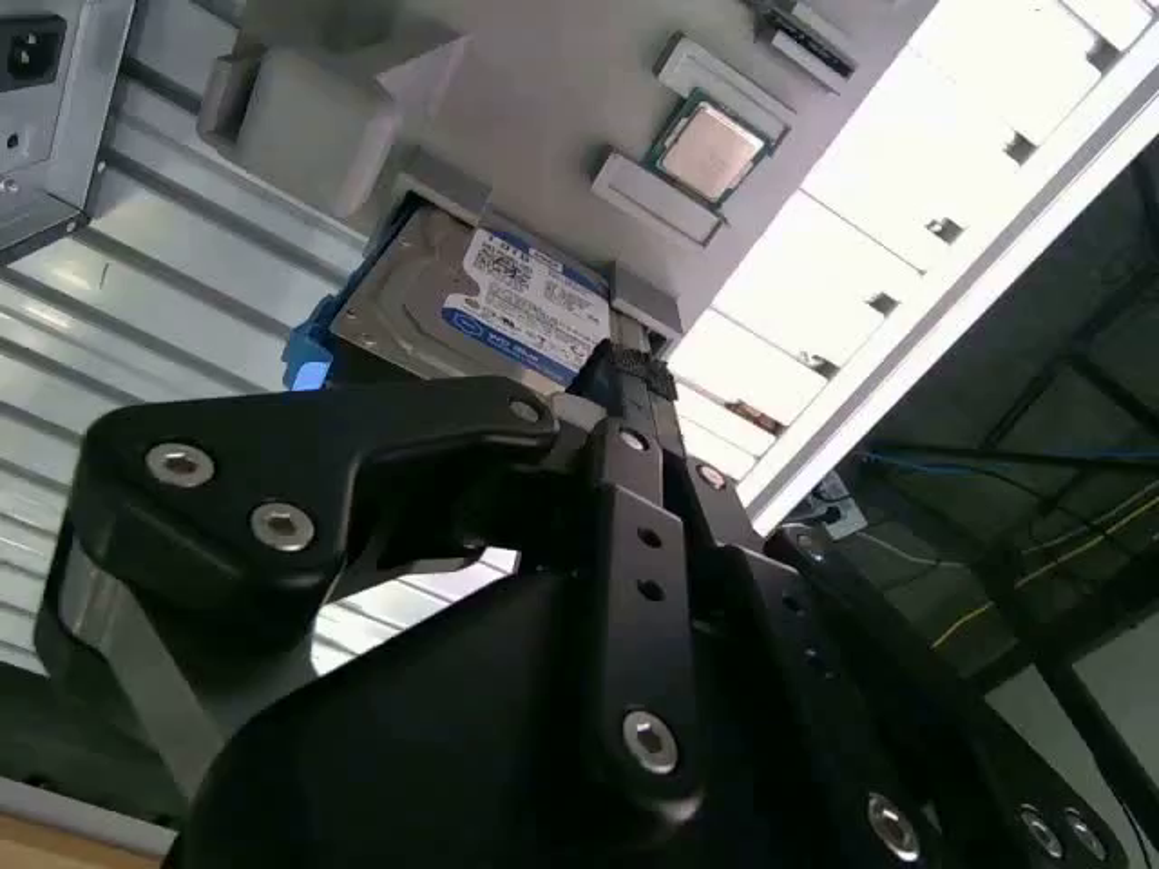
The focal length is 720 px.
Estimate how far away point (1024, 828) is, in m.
0.075
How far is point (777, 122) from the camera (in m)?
0.275
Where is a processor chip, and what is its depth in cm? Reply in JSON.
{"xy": [710, 152], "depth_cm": 28.1}
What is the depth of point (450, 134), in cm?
28.7
